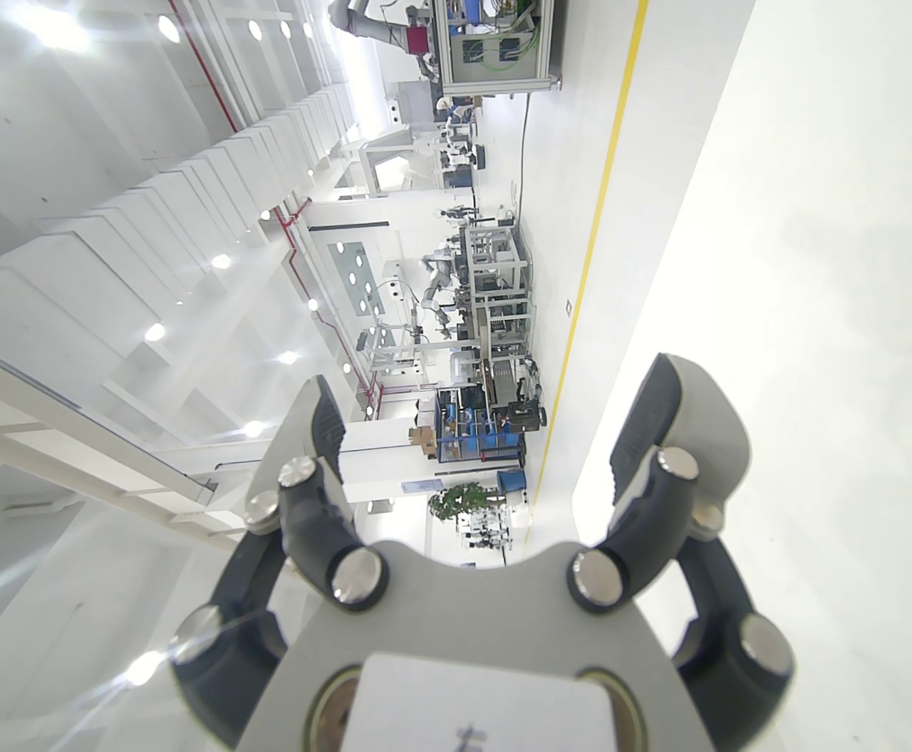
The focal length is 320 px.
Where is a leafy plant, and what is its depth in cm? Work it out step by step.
Location: (467, 497)
Edges: (430, 510), (487, 490)
Apparent span = √((487 - 430)² + (510 - 490)²) = 60 px
Physical span ≈ 113.0 cm
Distance from the camera = focal length · physical span / apparent span = 320 · 113.0 / 60 = 602.7 cm
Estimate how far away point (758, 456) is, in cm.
26.3
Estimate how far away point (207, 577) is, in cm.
451.9
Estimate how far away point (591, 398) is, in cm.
256.7
